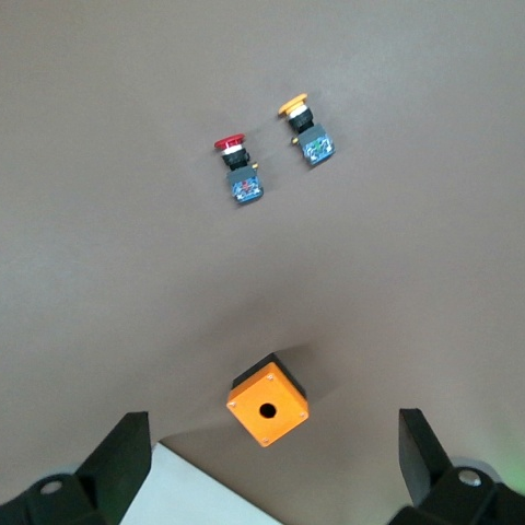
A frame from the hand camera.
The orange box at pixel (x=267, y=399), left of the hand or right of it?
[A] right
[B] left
[B]
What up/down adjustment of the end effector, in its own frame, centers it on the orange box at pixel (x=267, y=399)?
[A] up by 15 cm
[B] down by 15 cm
[B]
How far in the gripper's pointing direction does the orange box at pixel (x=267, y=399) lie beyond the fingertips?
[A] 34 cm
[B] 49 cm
[A]
